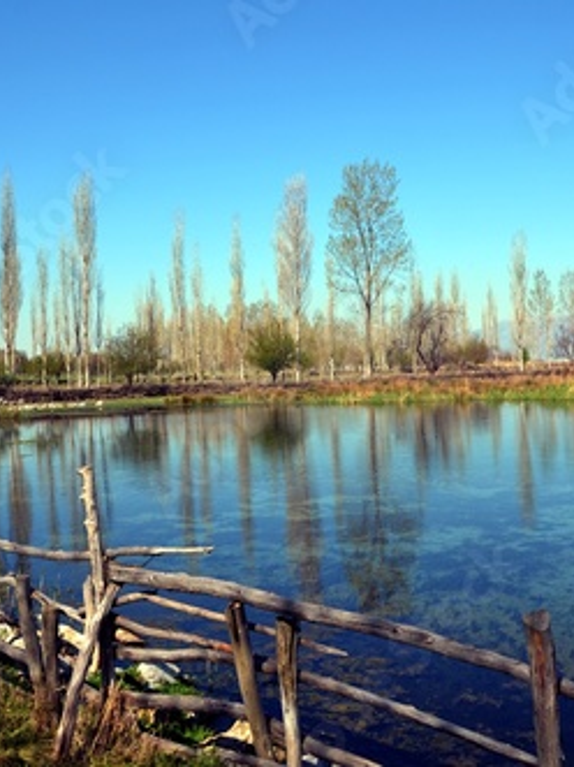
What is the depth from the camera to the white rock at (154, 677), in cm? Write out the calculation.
Edge pixels: (136, 674), (178, 680)
Actual size across the line of sight ≈ 32.3 cm
Size in pixels = √((178 − 136)² + (680 − 674)²) = 42 px
Focal length ≈ 780 px
Distance from the camera = focal length × actual size ÷ size in pixels = 780 × 32.3 ÷ 42 = 599.9 cm
